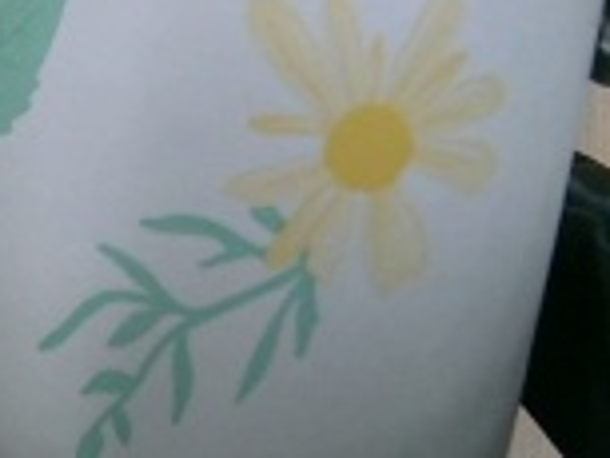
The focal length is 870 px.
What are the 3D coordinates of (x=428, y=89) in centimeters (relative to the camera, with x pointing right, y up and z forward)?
(0.8, 1.0, 6.4)

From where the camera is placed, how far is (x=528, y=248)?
0.076 metres

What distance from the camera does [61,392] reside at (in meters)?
0.065

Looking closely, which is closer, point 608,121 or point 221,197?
point 221,197

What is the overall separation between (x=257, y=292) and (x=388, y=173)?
0.042ft

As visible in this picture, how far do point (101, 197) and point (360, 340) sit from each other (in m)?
0.022

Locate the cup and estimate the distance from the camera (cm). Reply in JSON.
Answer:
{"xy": [245, 193], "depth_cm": 6.2}

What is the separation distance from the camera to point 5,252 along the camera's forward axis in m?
0.064

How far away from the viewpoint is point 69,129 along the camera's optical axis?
60 millimetres

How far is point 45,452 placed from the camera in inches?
2.62

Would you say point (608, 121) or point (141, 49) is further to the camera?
point (608, 121)

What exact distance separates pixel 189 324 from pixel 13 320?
1.4 cm

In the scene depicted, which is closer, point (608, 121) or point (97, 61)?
point (97, 61)

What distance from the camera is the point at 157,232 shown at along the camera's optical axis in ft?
0.204

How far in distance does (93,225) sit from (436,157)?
25 millimetres

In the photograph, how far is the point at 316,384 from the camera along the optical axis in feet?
0.224

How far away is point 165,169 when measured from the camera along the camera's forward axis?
0.061 meters

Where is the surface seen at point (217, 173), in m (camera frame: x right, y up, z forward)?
(-0.006, 0.004, 0.061)
